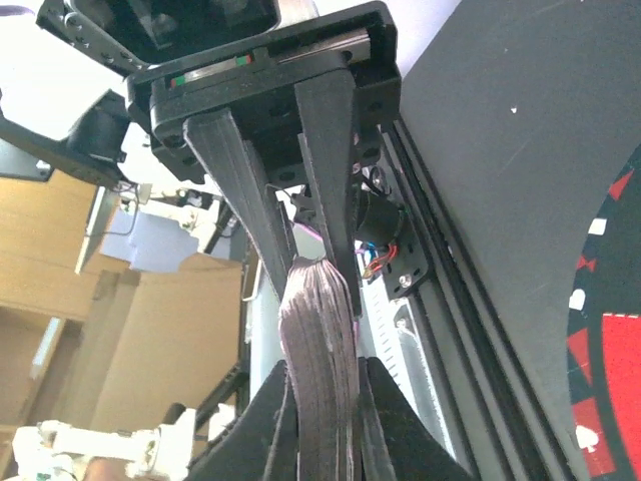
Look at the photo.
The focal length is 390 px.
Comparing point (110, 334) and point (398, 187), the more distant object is point (110, 334).
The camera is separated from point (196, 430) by 106.7 cm.
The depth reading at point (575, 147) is 33.3 cm.
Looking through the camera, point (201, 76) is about 13.7 cm away.
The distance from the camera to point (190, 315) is 330.6 cm.
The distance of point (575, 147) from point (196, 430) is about 109.5 cm.
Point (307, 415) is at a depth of 7.7 cm.
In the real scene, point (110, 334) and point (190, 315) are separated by 61.9 cm, point to point.
